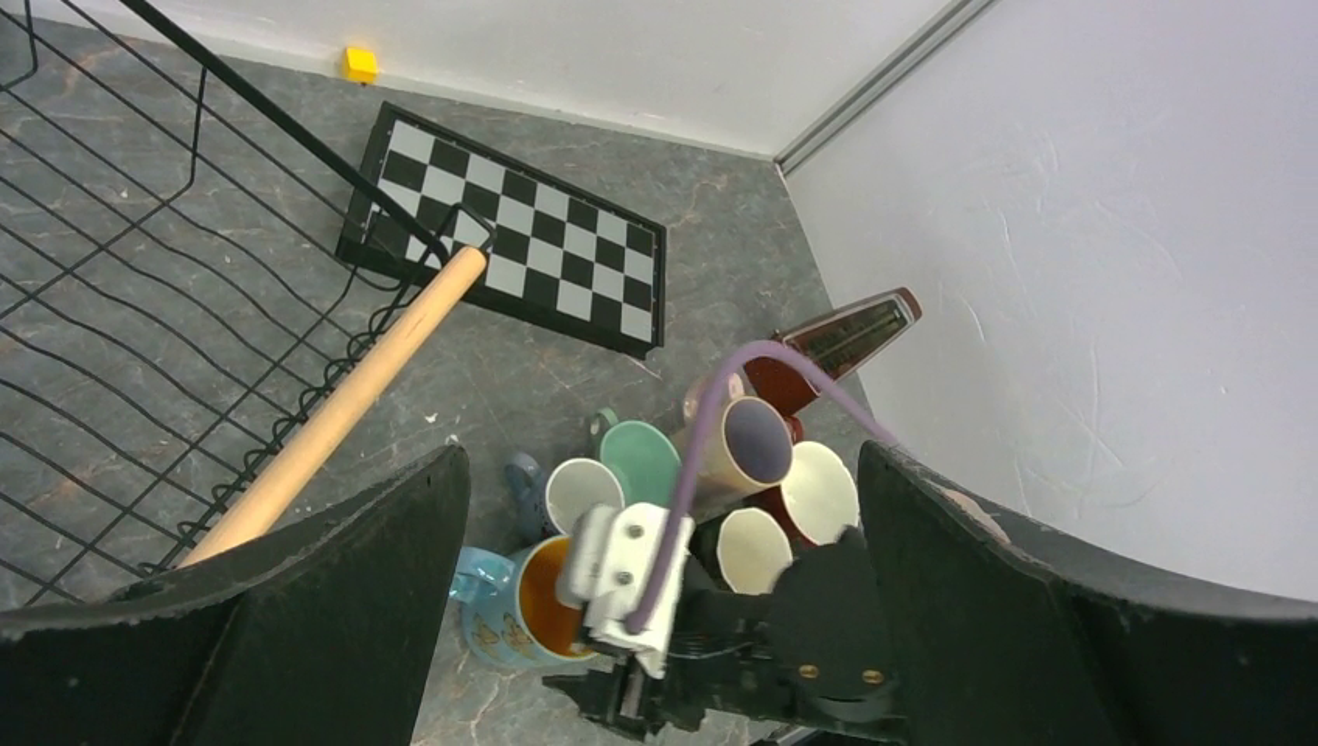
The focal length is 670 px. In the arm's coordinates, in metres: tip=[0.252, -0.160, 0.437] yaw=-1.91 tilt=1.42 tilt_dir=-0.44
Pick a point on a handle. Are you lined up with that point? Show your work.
Handle: at (258, 508)
Spot straight below the gripper: (320, 650)
Gap right in the picture ≈ -0.066 m
Gap up in the picture ≈ 0.037 m
Picture right, in the arm's axes = (cos(yaw), sin(yaw)) = (cos(-1.91), sin(-1.91)) = (-0.333, -0.943)
Picture up, in the arm's axes = (-sin(yaw), cos(yaw)) = (0.943, -0.333)
Move = gap right × picture right + gap up × picture up = -0.066 × (-0.333, -0.943) + 0.037 × (0.943, -0.333) = (0.057, 0.050) m
New position = tip + move = (0.252, -0.160) + (0.057, 0.050) = (0.309, -0.110) m
Length of the move = √(0.057² + 0.050²) = 0.076 m
Lined up (within 0.02 m)? 0.076 ≥ 0.02, so no
